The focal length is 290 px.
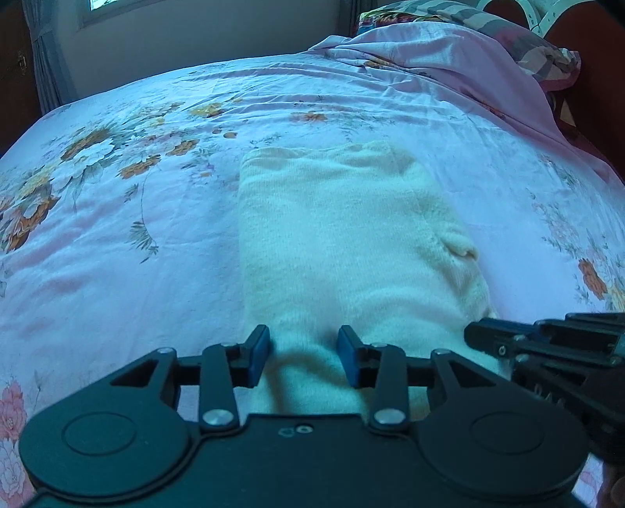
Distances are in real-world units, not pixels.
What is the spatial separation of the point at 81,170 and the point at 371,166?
0.436 meters

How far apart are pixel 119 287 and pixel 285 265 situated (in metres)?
0.141

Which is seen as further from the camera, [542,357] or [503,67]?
[503,67]

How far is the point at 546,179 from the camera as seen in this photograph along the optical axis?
1.204 ft

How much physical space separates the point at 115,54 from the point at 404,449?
78.56 inches

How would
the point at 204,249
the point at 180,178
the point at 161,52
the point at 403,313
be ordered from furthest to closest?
1. the point at 161,52
2. the point at 180,178
3. the point at 204,249
4. the point at 403,313

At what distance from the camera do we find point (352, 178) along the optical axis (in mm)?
269

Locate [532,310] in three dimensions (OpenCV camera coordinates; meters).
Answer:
(0.205, 0.041, 0.201)

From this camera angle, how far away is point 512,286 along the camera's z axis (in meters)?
0.218

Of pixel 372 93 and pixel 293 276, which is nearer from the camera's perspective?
pixel 293 276

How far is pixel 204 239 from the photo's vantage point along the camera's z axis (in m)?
0.244

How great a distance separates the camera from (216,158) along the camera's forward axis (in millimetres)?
340

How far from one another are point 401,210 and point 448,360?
173 mm

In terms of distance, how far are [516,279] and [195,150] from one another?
409 millimetres

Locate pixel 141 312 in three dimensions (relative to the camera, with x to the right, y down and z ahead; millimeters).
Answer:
(-122, 35, 191)

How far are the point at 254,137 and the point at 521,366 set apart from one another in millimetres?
396

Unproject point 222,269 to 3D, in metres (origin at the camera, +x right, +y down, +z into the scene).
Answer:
(-0.065, 0.003, 0.222)

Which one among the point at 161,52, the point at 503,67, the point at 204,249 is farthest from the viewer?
the point at 161,52

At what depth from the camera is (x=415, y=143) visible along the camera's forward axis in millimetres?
372

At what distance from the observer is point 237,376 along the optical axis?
0.334ft

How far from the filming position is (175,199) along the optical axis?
0.280 meters

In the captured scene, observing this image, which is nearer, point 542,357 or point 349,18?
point 542,357

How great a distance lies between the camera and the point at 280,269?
0.628 feet
